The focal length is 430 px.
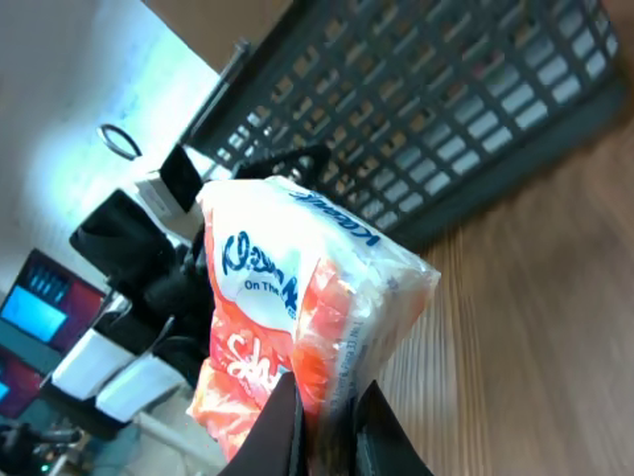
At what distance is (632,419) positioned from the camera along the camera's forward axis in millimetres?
211

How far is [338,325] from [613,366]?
0.240 m

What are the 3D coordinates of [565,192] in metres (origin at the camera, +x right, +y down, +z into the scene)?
(0.214, -0.039, 0.359)

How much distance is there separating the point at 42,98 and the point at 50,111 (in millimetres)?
85

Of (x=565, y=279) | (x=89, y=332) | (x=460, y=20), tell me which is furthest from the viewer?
(x=89, y=332)

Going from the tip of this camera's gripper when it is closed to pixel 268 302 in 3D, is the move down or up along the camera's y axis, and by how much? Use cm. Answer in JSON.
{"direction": "up", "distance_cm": 1.9}

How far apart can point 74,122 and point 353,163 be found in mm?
2888

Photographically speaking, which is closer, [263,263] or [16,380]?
[263,263]

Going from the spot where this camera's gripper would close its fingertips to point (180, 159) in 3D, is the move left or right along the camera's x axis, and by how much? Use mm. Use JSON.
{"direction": "left", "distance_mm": 108}

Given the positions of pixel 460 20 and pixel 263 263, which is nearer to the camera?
pixel 263 263

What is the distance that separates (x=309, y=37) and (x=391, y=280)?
33.5 cm

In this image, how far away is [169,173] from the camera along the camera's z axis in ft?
1.053

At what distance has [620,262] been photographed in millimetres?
275

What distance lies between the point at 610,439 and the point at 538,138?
27.5 centimetres

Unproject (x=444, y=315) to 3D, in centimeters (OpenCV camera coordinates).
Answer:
(11.4, 6.9, 38.0)

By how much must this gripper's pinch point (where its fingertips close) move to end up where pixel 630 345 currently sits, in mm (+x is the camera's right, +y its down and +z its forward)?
(175, 27, 141)

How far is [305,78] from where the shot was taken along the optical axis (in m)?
0.382

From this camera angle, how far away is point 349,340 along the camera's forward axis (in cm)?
7.1

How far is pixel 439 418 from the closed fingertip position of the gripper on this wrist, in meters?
0.250

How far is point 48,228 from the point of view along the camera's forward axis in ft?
10.378

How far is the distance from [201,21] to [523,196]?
78.5 centimetres

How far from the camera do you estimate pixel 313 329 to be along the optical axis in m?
0.074

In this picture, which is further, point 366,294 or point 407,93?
point 407,93

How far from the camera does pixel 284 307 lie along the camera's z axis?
9.7 centimetres

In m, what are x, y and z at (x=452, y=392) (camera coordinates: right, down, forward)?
(0.101, 0.115, 0.315)

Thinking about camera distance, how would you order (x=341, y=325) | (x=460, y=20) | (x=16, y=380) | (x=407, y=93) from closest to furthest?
(x=341, y=325) < (x=460, y=20) < (x=407, y=93) < (x=16, y=380)

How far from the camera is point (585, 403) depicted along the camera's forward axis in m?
0.234
